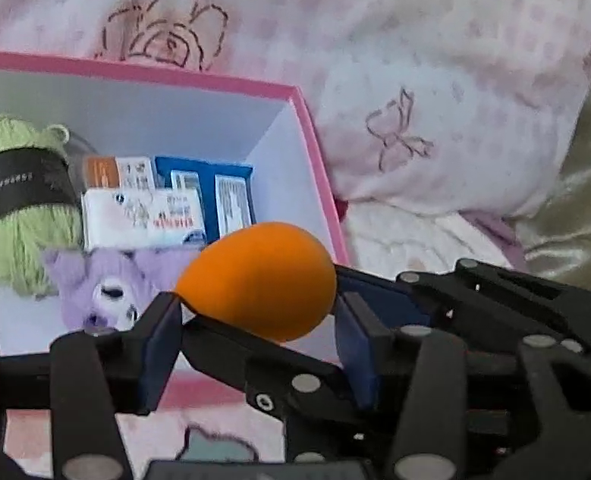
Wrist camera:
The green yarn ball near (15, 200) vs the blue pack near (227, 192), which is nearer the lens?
The green yarn ball.
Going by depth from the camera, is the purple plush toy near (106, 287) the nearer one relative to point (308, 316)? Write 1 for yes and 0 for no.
0
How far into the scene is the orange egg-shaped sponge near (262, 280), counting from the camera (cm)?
Approximately 16.0 cm.
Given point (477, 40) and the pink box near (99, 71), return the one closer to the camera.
The pink box near (99, 71).
